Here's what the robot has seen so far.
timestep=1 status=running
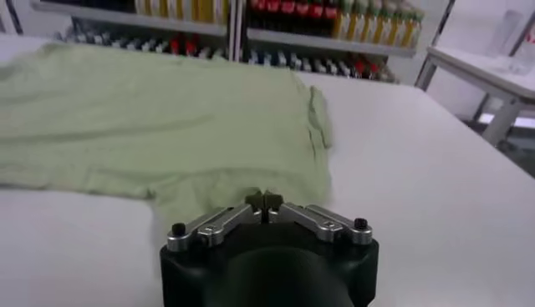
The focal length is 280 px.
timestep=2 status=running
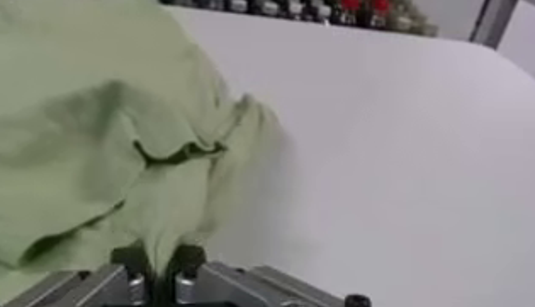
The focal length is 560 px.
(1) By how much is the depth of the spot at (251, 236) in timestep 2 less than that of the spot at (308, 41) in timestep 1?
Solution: 107.7 centimeters
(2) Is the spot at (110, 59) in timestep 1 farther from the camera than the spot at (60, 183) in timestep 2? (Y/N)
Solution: Y
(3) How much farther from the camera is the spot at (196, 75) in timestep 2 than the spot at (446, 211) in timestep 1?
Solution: 8.7 centimeters
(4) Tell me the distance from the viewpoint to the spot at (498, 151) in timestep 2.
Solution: around 42.4 centimeters
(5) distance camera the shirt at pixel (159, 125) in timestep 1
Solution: around 37.5 centimeters
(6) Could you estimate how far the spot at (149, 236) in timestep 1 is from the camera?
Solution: around 23.4 centimeters
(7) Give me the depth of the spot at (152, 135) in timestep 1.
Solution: around 35.9 centimeters
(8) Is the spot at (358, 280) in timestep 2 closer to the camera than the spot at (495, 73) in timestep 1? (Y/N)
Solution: Y
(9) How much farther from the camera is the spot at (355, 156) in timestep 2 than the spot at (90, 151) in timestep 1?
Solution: 6.1 centimeters
